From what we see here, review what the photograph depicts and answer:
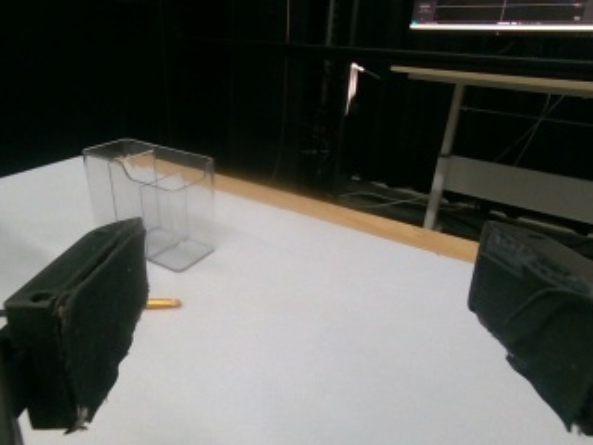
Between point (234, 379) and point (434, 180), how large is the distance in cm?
157.0

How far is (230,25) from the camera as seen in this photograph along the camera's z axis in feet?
4.527

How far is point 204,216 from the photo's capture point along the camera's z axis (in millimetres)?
394

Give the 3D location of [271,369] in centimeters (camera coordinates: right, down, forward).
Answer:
(-1.8, 10.5, 28.6)

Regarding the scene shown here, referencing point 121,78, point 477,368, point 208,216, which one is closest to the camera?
point 477,368

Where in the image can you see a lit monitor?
[525,13]

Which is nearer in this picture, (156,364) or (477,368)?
(156,364)

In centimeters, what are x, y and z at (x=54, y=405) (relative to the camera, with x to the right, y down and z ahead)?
(-4.1, 3.1, 6.6)

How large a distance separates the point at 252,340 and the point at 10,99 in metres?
1.099

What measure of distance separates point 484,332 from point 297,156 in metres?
1.365

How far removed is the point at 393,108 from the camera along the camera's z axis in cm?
209.3

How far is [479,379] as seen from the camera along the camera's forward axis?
293 millimetres

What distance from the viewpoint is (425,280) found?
40.3cm

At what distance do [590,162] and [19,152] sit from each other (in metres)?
2.069

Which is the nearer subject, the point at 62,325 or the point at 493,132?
the point at 62,325

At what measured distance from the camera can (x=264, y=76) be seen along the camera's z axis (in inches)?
56.02

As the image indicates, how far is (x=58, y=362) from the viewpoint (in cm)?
6.3

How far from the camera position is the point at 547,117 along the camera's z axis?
66.43 inches

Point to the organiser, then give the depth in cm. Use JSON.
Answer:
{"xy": [151, 203], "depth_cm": 36.5}
